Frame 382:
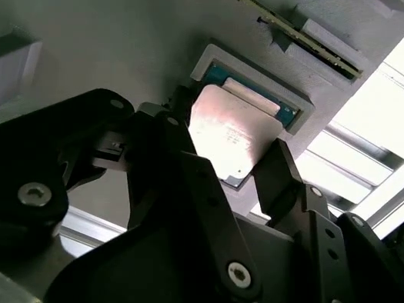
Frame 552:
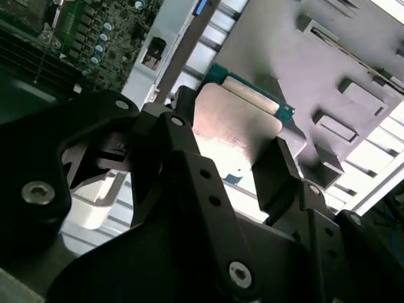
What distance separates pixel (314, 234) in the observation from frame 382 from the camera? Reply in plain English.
That's 9.1 centimetres.

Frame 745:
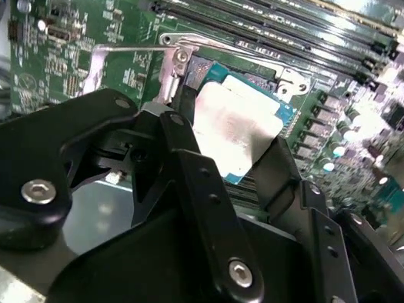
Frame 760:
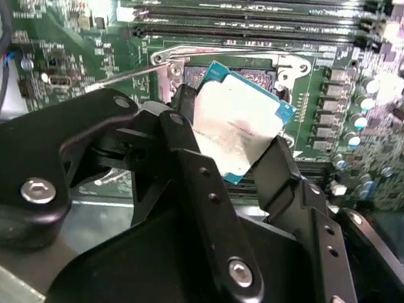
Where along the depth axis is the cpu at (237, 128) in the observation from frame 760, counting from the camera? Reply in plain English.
The cpu at (237, 128) in the observation from frame 760 sits about 14.9 centimetres away.

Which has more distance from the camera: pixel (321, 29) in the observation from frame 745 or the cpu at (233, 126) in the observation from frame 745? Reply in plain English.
Probably pixel (321, 29) in the observation from frame 745.

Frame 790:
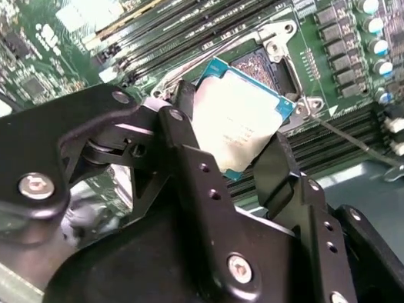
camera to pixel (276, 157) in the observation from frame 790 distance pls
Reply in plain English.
Roughly 14.4 centimetres from the viewpoint.

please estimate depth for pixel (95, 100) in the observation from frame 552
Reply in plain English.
Pixel (95, 100) in the observation from frame 552 sits about 10.5 centimetres away.

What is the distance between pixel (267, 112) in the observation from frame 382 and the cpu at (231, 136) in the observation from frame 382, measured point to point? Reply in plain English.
Roughly 2.1 centimetres in a straight line.

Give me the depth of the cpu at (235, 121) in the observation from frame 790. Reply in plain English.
About 14.7 centimetres from the camera.

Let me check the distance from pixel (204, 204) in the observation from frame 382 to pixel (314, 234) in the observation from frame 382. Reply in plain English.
Around 3.7 centimetres, point to point.

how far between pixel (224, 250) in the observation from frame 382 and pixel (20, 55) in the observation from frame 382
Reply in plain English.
The distance is about 12.6 centimetres.

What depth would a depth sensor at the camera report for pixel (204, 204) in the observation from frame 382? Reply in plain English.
Pixel (204, 204) in the observation from frame 382 sits about 7.9 centimetres away.

